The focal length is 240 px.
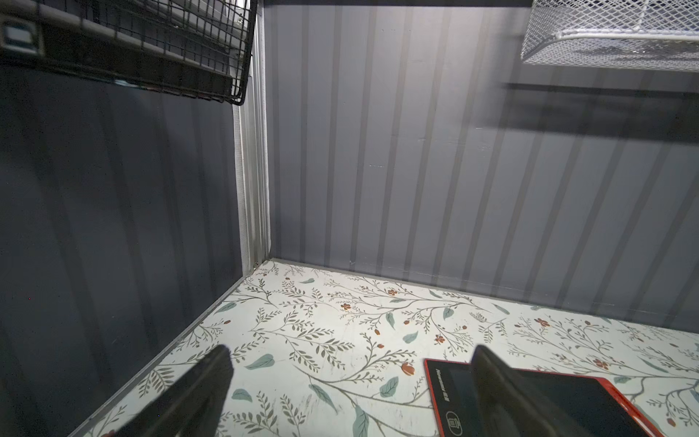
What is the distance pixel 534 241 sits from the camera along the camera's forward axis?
17.15 inches

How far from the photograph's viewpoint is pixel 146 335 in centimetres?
31.9

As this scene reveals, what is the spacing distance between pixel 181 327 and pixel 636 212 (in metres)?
0.732

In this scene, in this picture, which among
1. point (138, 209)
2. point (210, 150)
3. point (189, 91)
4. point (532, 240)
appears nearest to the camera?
point (189, 91)

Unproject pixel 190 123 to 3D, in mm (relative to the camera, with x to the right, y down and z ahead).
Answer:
(-226, -125, 347)

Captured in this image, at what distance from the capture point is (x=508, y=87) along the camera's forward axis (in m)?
0.378

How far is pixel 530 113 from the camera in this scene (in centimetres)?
38.2

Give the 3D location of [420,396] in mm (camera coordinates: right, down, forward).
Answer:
(77, 181, 265)

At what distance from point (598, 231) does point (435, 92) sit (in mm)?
349

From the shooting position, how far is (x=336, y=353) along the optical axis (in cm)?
30.7

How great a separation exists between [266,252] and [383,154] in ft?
1.033

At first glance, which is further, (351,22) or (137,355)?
(351,22)

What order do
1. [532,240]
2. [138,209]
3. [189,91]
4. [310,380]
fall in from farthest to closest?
[532,240] > [138,209] > [310,380] > [189,91]

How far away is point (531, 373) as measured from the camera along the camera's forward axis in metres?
0.297

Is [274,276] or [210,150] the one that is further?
[274,276]

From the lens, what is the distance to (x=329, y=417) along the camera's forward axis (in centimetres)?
23.8

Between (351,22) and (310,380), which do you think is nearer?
(310,380)

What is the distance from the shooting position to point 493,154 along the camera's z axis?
0.409m

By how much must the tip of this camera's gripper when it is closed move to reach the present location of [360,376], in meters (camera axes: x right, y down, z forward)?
(0.013, 0.121, 0.186)

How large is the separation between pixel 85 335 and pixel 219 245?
0.663ft

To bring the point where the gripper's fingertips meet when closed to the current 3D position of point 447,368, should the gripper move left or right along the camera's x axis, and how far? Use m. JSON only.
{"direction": "right", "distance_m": 0.118}

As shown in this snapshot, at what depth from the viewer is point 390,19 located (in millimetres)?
381

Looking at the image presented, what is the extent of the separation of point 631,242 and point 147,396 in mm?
697

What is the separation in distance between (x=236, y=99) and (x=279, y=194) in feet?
1.001

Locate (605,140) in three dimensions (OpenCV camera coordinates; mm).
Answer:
(390, -109, 373)

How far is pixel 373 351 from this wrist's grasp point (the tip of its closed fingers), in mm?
247

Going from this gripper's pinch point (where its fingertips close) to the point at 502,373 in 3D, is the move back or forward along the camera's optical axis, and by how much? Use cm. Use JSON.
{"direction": "back", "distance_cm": 1.8}
